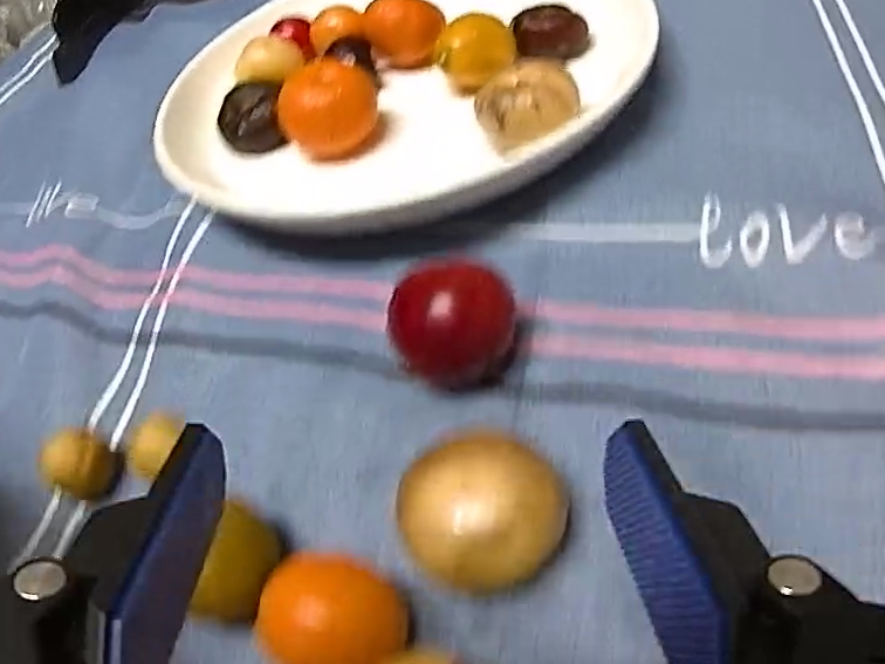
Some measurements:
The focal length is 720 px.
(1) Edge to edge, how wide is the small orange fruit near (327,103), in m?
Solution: 0.05 metres
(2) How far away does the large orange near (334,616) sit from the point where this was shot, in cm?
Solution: 16 centimetres
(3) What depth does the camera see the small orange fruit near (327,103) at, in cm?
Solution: 31 centimetres
